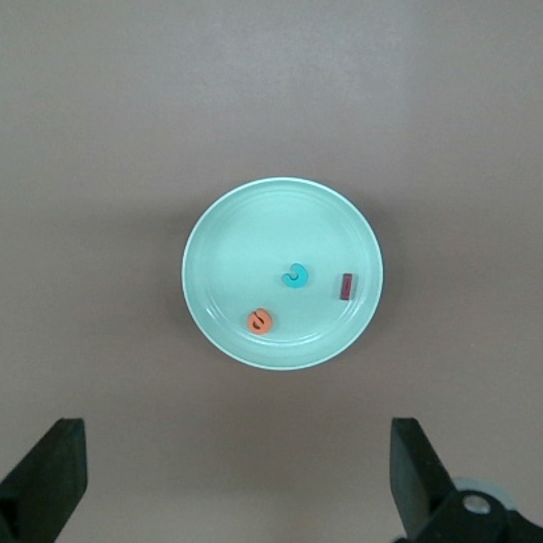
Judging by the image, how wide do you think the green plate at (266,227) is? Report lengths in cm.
19.7 centimeters.
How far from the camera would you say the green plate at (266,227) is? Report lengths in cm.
52.0 centimeters.
